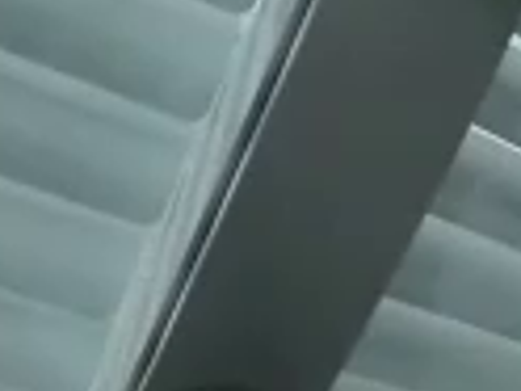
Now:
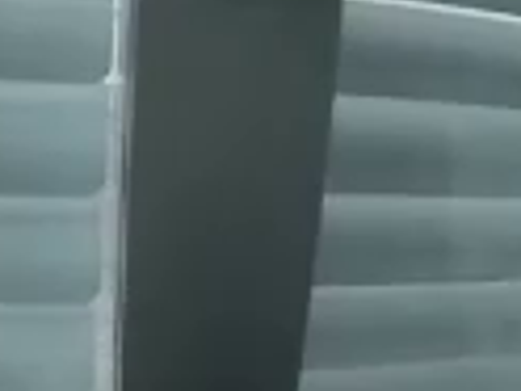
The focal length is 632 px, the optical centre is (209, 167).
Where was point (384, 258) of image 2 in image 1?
[416, 282]
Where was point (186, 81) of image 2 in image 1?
[352, 38]
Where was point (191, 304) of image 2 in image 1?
[268, 262]
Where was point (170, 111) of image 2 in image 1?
[325, 61]
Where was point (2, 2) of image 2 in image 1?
out of view
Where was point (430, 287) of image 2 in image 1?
[445, 325]
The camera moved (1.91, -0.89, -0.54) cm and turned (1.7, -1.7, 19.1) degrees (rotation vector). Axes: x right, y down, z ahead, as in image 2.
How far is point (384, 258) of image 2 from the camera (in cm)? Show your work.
In image 1: (416, 282)
Lens distortion: too large to triangulate
Depth by eye ≈ 15.5 cm
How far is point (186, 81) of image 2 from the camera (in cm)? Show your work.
In image 1: (352, 38)
Lens distortion: small
Without the rotation = (352, 38) rotated by (-1.7, 1.7, -19.1) degrees = (323, 14)
Shift in x = 323 - 186 = 137 px
Pixels from centre = 323 - 209 = 114 px
Depth = (focal length × move right - pixels from centre × move ahead) / shift = (632 × 1.91 - 114 × (-0.54)) / 137 = (1207.12 - (-61.56)) / 137 = 1268.68 / 137 = 9.3 cm
